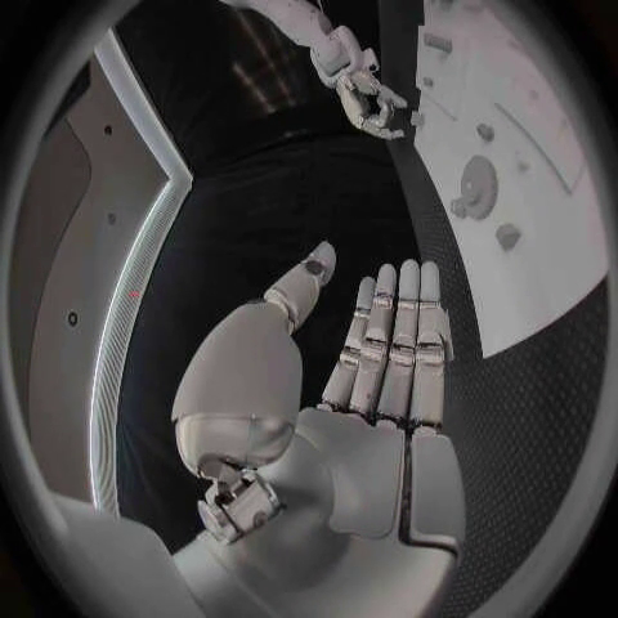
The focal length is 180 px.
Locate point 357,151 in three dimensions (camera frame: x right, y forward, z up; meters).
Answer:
(0.316, 1.021, 0.893)

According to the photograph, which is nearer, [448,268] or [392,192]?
[448,268]

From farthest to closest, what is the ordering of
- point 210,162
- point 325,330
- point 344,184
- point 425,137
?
1. point 210,162
2. point 344,184
3. point 325,330
4. point 425,137

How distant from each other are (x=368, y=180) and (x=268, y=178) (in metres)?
0.715

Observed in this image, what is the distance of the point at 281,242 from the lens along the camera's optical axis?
872 millimetres

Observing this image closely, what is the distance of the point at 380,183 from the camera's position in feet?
2.835

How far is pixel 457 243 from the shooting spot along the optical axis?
0.211 metres

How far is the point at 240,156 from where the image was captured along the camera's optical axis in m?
1.344

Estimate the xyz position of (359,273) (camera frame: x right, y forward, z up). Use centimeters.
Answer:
(19.8, 71.2, 11.8)

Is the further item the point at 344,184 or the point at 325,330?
the point at 344,184

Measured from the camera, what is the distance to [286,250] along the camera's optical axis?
0.847 metres

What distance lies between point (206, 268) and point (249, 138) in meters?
1.051

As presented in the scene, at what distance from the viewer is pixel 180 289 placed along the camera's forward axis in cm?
97.1

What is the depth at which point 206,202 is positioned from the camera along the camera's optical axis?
4.115ft

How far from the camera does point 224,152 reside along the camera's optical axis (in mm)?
1290

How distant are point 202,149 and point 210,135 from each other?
0.535 feet

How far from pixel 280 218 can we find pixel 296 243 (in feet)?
0.696

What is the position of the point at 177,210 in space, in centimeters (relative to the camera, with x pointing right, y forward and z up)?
(-138.5, 134.8, 80.3)

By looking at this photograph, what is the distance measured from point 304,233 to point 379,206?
40.7 centimetres

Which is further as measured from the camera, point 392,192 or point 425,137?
point 392,192

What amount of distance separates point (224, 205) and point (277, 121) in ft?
2.370

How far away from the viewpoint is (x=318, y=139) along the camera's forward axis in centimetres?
117.7

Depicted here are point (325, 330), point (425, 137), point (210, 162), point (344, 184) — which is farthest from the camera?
point (210, 162)
